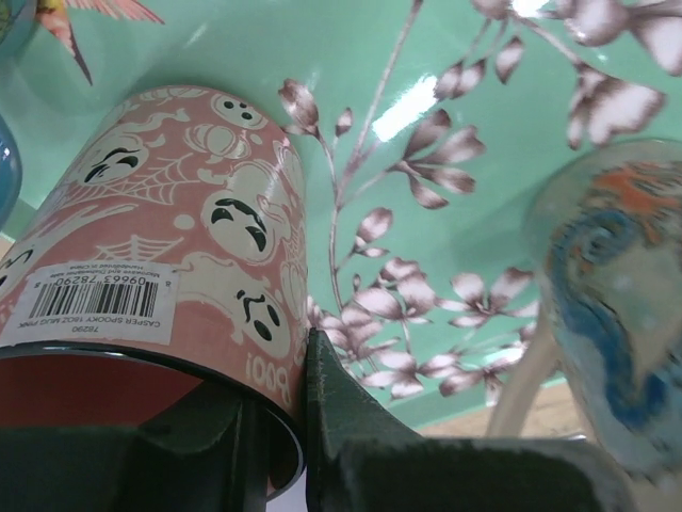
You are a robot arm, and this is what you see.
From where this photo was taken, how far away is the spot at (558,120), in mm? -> 176 millimetres
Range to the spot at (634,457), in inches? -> 4.7 inches
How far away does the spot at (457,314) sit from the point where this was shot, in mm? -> 252 millimetres
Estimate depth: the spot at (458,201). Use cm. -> 20.2 centimetres
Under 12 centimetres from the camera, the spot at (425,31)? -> No
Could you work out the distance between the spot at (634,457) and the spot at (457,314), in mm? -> 134 millimetres
